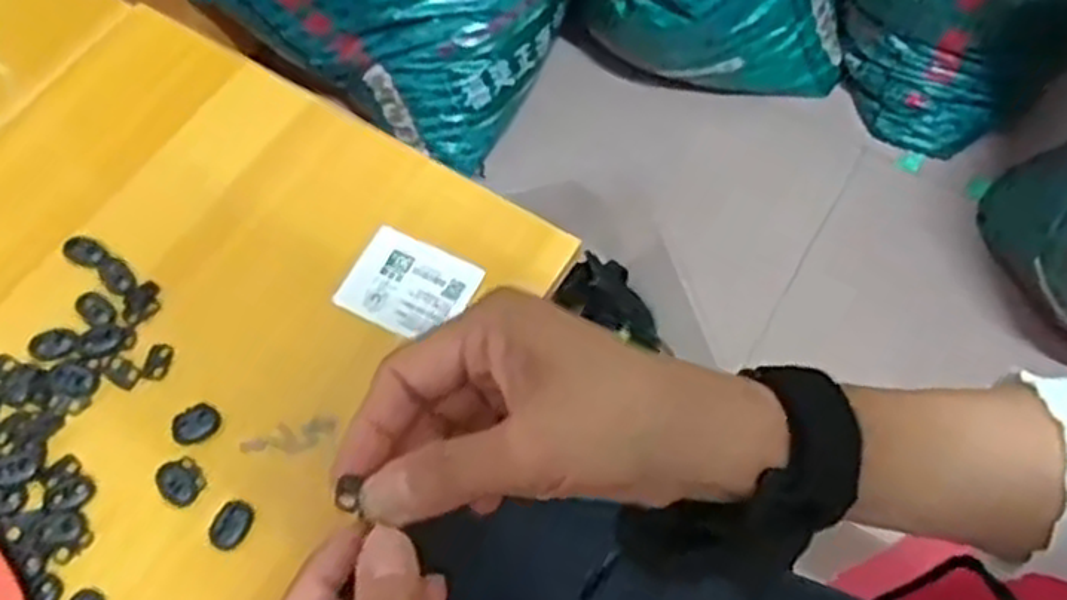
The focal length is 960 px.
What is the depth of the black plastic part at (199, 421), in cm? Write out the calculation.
Endpoints: (172, 436), (219, 412)
Physical size ~ 2.4 cm
Size in the image = sqrt((219 - 172)**2 + (436 - 412)**2) = 53 px
Depth = focal length * physical size / size in the image = 960 * 2.4 / 53 = 43.5 cm
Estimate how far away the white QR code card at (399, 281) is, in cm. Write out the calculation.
Endpoints: (357, 257), (463, 310)
Physical size ~ 5.8 cm
Size in the image = sqrt((463 - 357)**2 + (310 - 257)**2) = 119 px
Depth = focal length * physical size / size in the image = 960 * 5.8 / 119 = 46.8 cm
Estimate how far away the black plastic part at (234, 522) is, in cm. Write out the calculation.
Endpoints: (246, 502), (217, 548)
Physical size ~ 2.4 cm
Size in the image = sqrt((246 - 217)**2 + (548 - 502)**2) = 54 px
Depth = focal length * physical size / size in the image = 960 * 2.4 / 54 = 42.7 cm
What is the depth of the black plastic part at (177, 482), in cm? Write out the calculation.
Endpoints: (172, 460), (189, 505)
Physical size ~ 2.1 cm
Size in the image = sqrt((189 - 172)**2 + (505 - 460)**2) = 48 px
Depth = focal length * physical size / size in the image = 960 * 2.1 / 48 = 42.0 cm
